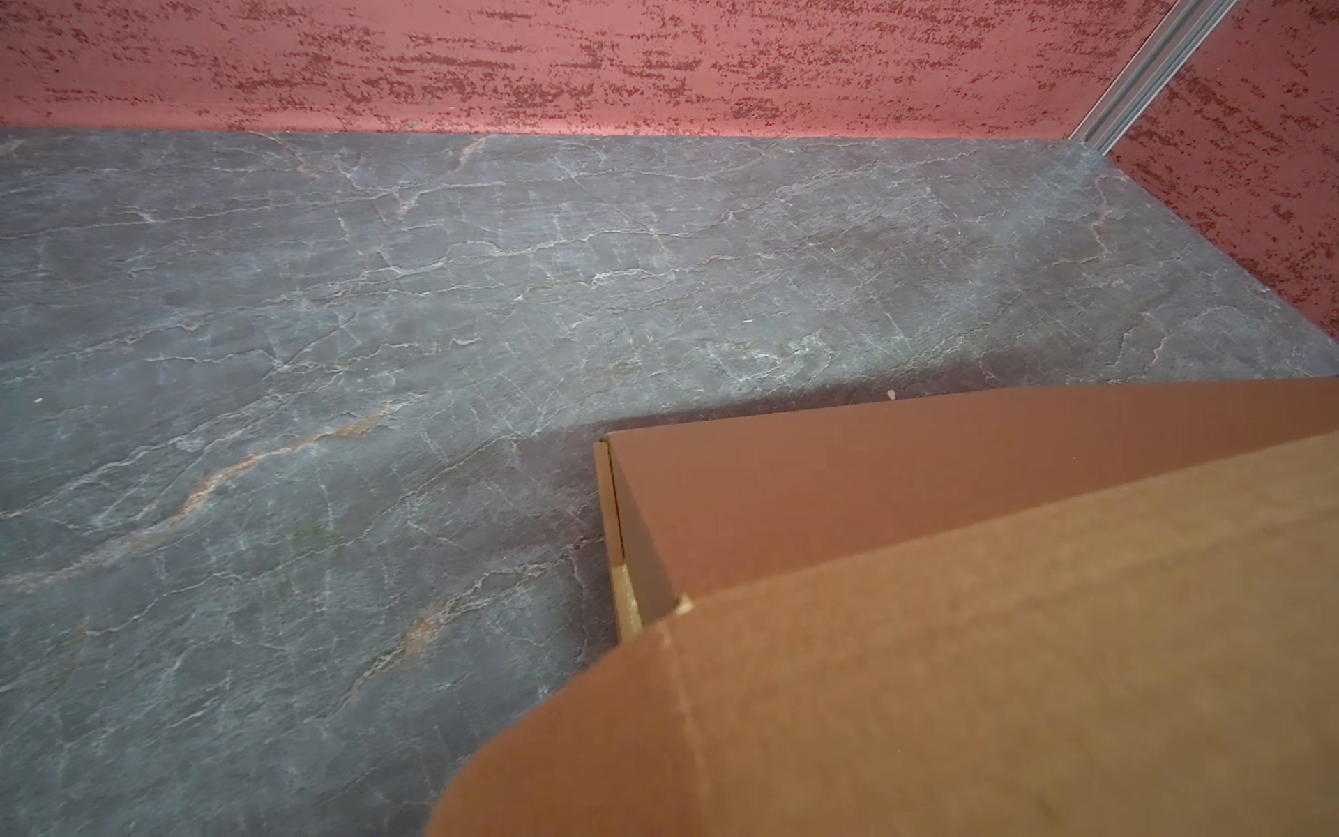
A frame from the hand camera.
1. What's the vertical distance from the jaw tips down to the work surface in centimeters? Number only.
10.4
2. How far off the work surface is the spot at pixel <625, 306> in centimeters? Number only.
0.0
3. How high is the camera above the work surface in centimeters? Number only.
20.9
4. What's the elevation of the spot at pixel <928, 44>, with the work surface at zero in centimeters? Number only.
6.8
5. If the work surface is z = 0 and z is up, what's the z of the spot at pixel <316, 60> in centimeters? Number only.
3.1
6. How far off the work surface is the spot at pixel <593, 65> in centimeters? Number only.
3.7
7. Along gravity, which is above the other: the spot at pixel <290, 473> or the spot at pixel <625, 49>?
spot at pixel <625, 49>
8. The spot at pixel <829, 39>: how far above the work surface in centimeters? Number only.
6.6
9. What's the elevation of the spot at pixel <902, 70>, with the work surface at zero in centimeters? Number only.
4.6
